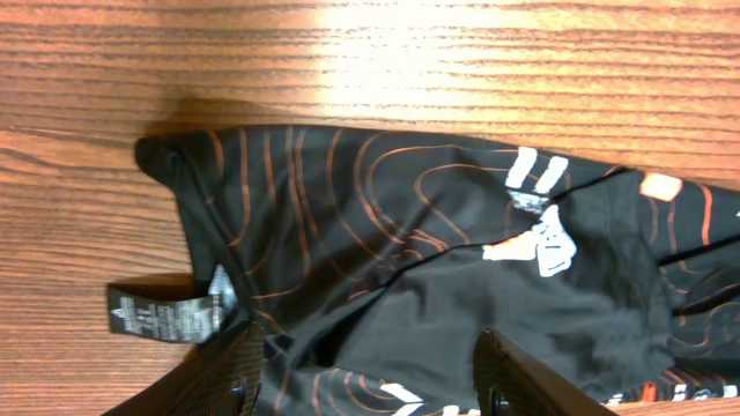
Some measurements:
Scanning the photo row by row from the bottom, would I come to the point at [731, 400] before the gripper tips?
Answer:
Yes
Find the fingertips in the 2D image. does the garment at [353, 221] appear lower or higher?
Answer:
Higher
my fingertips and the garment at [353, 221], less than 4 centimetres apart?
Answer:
No
